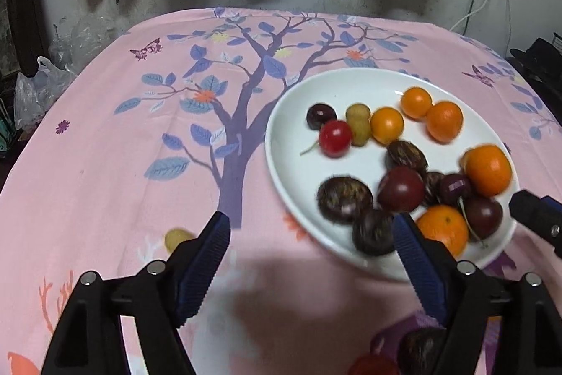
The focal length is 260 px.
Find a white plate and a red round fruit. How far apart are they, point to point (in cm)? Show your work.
White plate: pixel (293, 167), depth ≈ 21.7 cm
Red round fruit: pixel (335, 138), depth ≈ 22.1 cm
Difference in the image plane ≈ 4.4 cm
Depth difference = 22.1 − 21.7 = 0.4 cm
Total distance = √(difference in the image plane² + depth difference²) = √(4.4² + 0.4²) = 4.4 cm
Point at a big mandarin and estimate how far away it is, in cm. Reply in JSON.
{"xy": [488, 170], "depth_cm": 15.3}
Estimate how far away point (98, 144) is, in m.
0.22
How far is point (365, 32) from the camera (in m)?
0.44
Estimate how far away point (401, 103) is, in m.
0.28
